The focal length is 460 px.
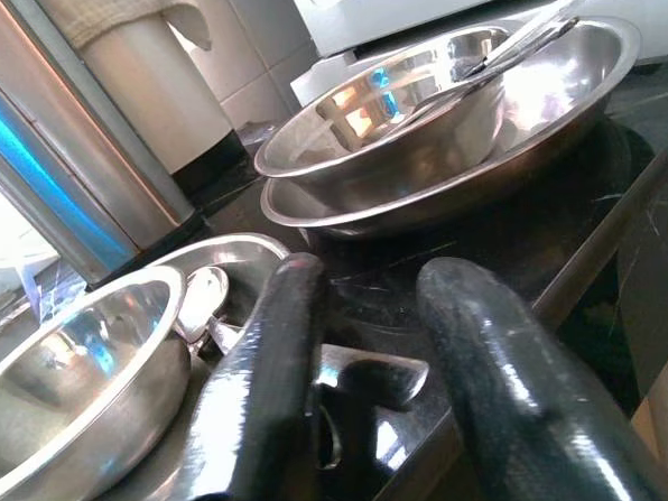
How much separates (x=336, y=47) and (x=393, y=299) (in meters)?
0.410

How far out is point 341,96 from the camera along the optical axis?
10.96 inches

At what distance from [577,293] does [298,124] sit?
0.184 metres

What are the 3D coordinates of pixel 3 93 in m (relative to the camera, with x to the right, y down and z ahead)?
(-0.226, -0.108, 0.296)

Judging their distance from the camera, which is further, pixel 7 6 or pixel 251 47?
pixel 251 47

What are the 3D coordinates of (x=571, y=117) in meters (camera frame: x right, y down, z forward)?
(0.088, -0.050, 0.164)

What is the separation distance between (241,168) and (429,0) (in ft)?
0.758

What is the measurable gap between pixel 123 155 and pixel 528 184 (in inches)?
11.61

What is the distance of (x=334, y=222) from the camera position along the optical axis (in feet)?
0.626

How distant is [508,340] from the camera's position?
2.58 inches

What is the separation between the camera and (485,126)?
0.190m

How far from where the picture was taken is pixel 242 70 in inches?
25.66

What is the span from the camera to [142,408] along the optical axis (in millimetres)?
154

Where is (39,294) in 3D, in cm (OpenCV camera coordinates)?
(-30.1, 4.5, 44.4)

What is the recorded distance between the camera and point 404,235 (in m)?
0.195

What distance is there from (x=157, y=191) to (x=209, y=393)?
33.2 centimetres

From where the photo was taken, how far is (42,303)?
0.416 meters

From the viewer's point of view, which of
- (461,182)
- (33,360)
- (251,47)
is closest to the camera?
(461,182)

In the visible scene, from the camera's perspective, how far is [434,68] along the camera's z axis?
25.3 cm

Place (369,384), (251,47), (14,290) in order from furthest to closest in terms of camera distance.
(251,47), (14,290), (369,384)

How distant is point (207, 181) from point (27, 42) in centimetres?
19.8

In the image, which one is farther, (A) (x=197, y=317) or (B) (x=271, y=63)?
(B) (x=271, y=63)

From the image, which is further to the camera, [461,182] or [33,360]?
[33,360]
